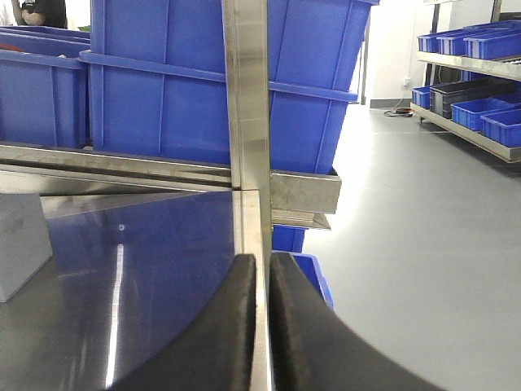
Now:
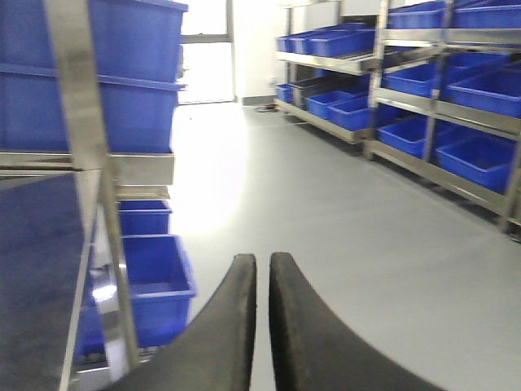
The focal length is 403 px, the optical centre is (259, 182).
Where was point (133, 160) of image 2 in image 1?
[291, 180]
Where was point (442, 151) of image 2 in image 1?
out of view
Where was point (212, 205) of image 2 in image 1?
[338, 217]
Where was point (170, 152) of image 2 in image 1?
[335, 174]
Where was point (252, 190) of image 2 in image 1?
[382, 204]
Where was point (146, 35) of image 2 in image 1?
[324, 34]
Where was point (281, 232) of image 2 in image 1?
[418, 259]
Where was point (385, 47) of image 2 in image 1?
out of view
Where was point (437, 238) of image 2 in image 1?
out of view
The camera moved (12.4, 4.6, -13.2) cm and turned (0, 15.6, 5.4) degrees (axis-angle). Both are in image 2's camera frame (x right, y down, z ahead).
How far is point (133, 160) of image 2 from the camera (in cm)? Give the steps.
In image 1: (291, 180)
Lens distortion: small
With the camera's turn undone = (291, 180) rotated by (0, -15.6, -5.4) degrees = (180, 182)
Disparity in x = 180 - 133 = 47 px
Pixels from centre = 180 - 259 = -79 px
Depth = (focal length · move right - pixels from centre · move ahead) / disparity = (403 · 12.4 - (-79) · (-13.2)) / 47 = (4997.2 - 1042.8) / 47 = 3954.4 / 47 = 84.1 cm
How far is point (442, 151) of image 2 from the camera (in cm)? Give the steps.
In image 1: out of view, so can't triangulate
Depth by eye ≈ 255.4 cm
